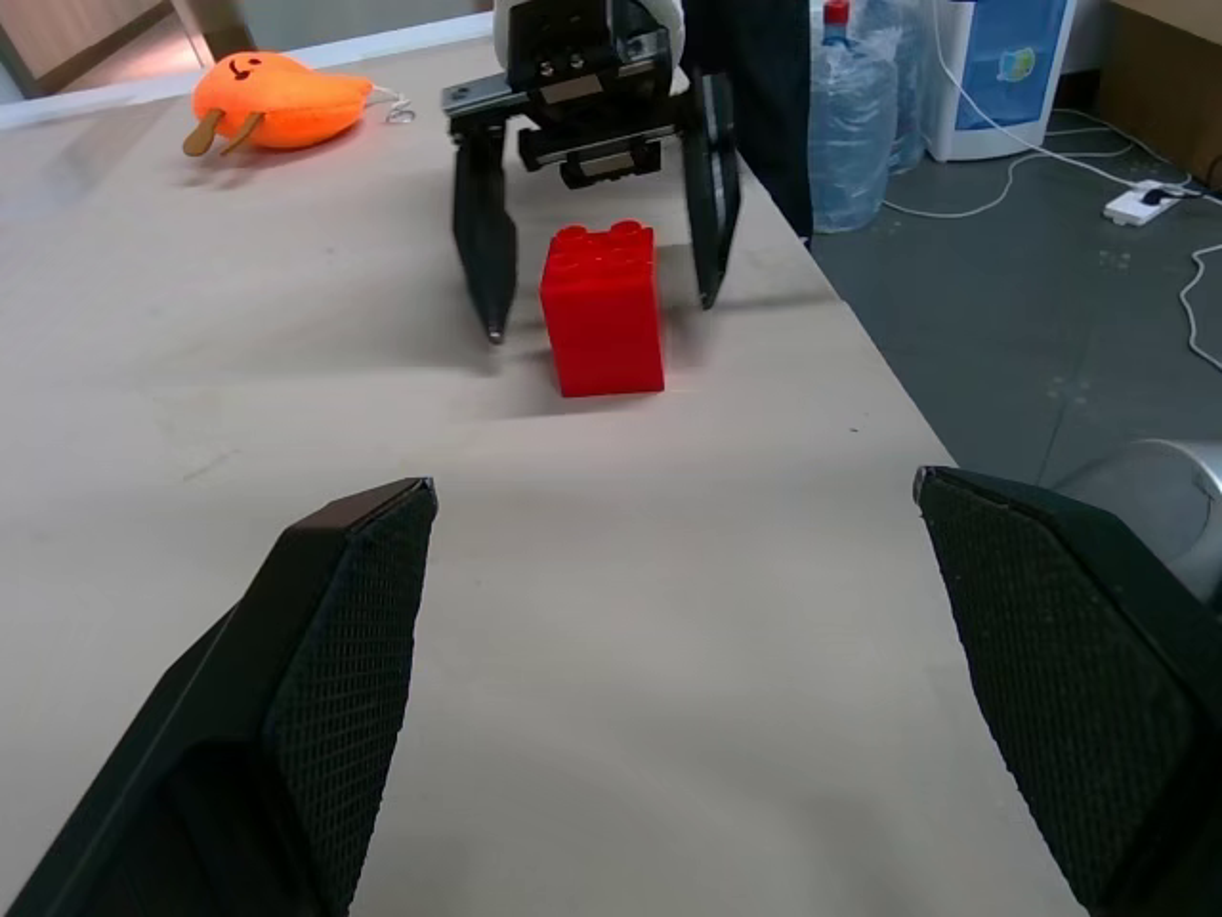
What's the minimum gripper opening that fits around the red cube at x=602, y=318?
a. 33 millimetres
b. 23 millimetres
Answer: a.
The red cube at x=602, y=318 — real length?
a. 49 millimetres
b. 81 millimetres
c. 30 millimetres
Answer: a.
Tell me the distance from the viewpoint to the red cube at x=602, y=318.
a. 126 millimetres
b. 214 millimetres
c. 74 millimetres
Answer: b.
